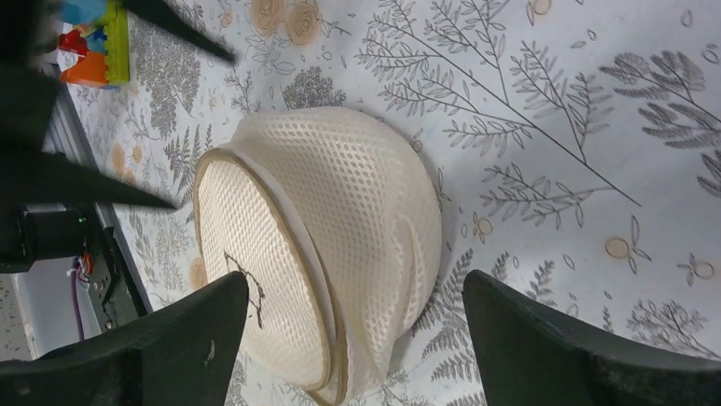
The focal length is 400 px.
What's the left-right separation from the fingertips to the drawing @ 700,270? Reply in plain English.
It's 0.126 metres right.
